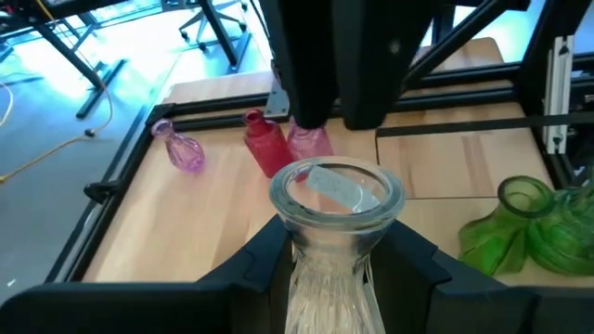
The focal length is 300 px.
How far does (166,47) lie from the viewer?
281.7 cm

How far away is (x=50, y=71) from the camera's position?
3010mm

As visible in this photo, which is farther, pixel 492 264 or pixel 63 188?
pixel 63 188

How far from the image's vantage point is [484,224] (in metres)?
0.279

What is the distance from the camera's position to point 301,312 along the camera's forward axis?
90mm

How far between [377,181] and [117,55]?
3531 mm

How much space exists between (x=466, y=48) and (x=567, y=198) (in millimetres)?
422

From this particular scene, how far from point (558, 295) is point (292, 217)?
0.052 meters

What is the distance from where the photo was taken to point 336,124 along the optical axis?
553mm

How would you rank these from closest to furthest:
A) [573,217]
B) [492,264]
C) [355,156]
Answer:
[573,217]
[492,264]
[355,156]

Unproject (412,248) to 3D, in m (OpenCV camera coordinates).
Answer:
(0.028, 0.020, 0.075)

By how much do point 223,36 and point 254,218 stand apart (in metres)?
2.027

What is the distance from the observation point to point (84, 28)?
295.8 cm

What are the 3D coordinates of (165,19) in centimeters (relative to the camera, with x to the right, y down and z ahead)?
(-133.9, -150.1, 297.9)

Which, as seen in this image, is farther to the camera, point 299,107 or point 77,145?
point 77,145

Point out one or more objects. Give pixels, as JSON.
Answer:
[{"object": "clear ribbed vase", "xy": [336, 223]}]

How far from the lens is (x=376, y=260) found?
0.088 metres

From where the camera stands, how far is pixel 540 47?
0.407m
